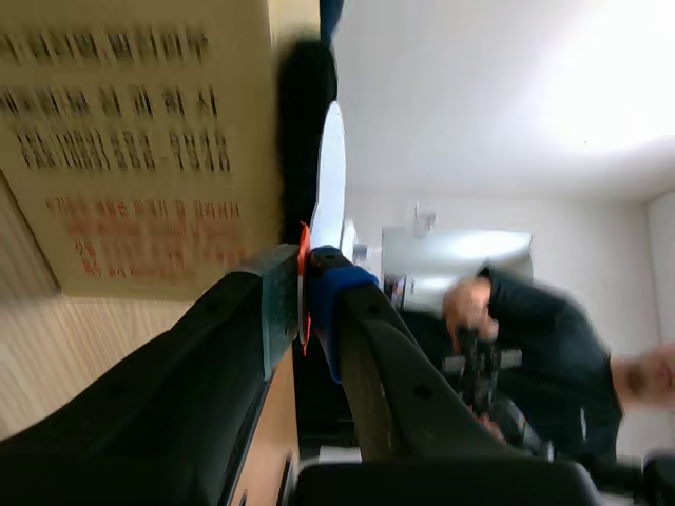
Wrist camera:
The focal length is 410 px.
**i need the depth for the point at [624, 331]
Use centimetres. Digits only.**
212.6

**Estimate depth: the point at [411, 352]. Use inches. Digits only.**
2.9

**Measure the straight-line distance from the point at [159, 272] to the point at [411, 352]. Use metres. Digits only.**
0.115

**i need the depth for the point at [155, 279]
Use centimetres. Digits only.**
15.7

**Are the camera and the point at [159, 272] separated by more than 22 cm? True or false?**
false

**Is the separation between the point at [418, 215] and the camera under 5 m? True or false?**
true

